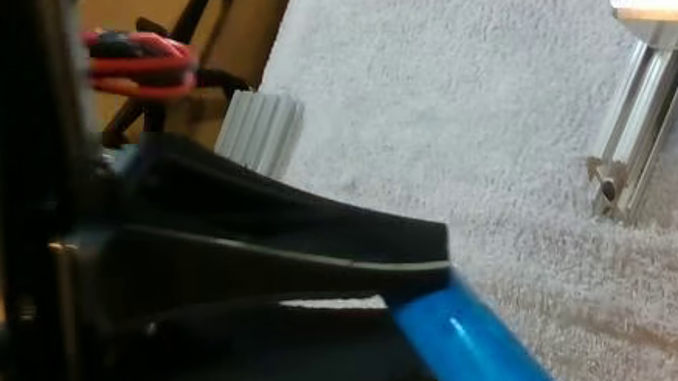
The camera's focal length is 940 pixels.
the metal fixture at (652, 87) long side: 84 mm.
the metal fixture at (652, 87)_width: 28 mm.
